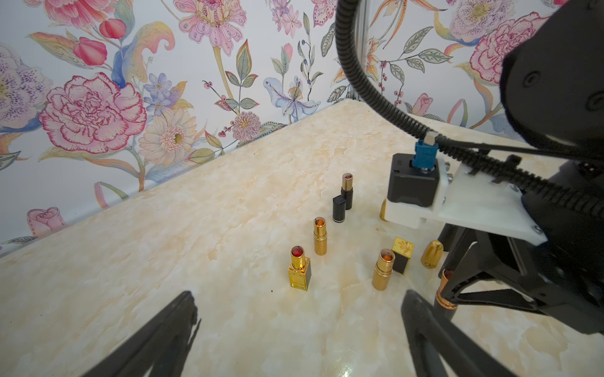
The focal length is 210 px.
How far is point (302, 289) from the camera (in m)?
0.279
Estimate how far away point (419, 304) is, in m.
0.084
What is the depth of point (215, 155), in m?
0.590
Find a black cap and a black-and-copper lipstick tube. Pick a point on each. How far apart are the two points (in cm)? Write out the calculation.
Black cap: at (338, 200), depth: about 34.5 cm
Black-and-copper lipstick tube: at (347, 178), depth: about 34.8 cm
Difference in the image plane: about 3.7 cm
Depth difference = 34.8 - 34.5 = 0.3 cm
Distance = sqrt(difference in the image plane^2 + depth difference^2) = sqrt(3.7^2 + 0.3^2) = 3.7 cm
